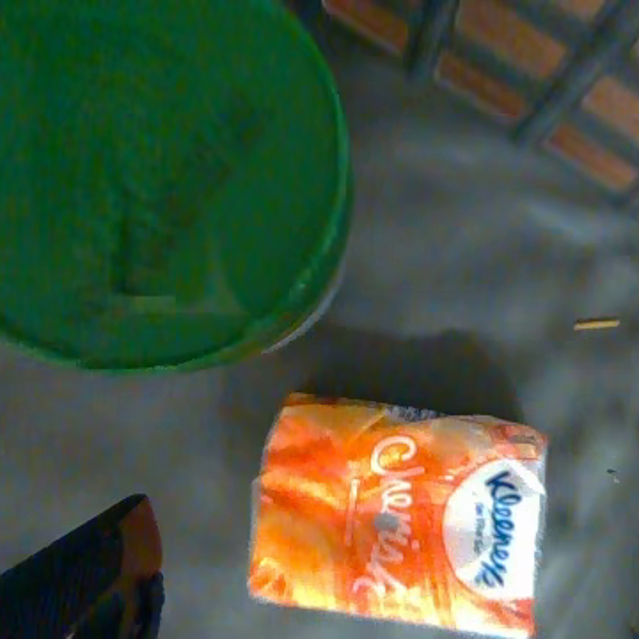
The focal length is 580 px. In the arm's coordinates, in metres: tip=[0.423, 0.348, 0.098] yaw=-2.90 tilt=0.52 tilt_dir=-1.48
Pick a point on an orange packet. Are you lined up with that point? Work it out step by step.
Orange packet: at (400, 489)
Where the gripper would land: (384, 464)
Offset right in the image ≈ 0.004 m
Offset up in the image ≈ -0.006 m
Image right, in the arm's axes = (cos(yaw), sin(yaw)) = (cos(-2.90), sin(-2.90)) = (-0.971, -0.239)
Image up, in the arm's axes = (-sin(yaw), cos(yaw)) = (0.239, -0.971)
Move = offset right × image right + offset up × image up = 0.004 × (-0.971, -0.239) + (-0.006) × (0.239, -0.971) = (-0.005, 0.005) m
New position = tip + move = (0.423, 0.348) + (-0.005, 0.005) = (0.418, 0.353) m
Length of the move = √((-0.005)² + 0.005²) = 0.007 m
Lined up (within 0.02 m)? 0.007 < 0.02, so yes
